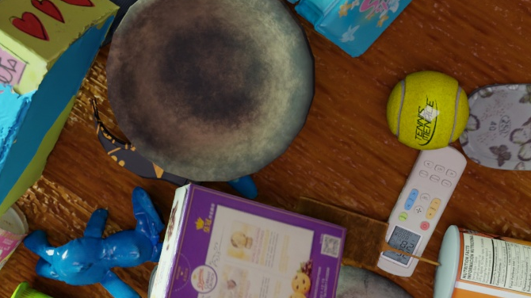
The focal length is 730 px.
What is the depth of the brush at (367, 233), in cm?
64.2
